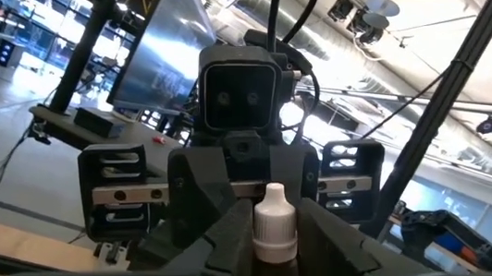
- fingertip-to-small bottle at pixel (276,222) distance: 0.5 inches
